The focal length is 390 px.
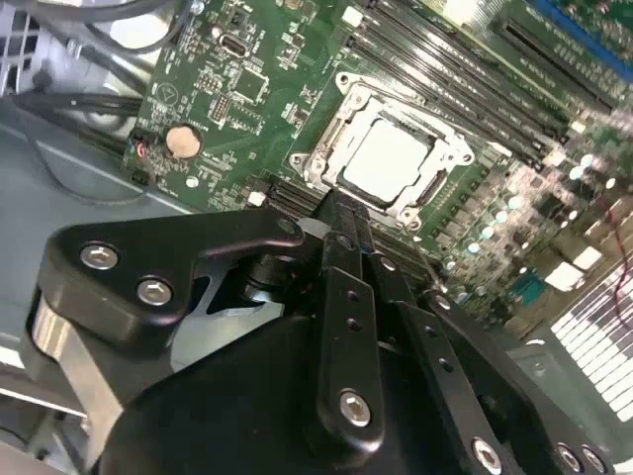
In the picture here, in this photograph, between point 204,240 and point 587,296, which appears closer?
point 204,240

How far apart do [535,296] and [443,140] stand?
5.85 inches

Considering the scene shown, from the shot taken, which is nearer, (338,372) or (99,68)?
(338,372)

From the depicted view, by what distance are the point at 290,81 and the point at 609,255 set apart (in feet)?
0.787

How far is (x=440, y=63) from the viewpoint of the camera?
223 millimetres

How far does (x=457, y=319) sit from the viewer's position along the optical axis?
117 mm

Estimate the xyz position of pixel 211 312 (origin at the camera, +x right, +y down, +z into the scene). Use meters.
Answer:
(-0.028, 0.021, 0.105)

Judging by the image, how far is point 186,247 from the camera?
86mm

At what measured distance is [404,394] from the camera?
8.1 cm

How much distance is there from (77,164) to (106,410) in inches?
8.72

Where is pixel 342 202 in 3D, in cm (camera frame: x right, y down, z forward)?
(1.1, -1.3, 15.9)

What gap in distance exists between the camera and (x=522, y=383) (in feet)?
0.322

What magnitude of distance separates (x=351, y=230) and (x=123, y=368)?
89mm

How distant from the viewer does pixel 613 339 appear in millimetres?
238

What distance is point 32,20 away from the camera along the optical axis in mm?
207

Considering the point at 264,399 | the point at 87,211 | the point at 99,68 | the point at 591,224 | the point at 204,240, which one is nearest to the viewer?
the point at 264,399

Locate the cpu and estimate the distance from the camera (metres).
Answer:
(389, 160), 0.246 metres

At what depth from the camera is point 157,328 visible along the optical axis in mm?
68
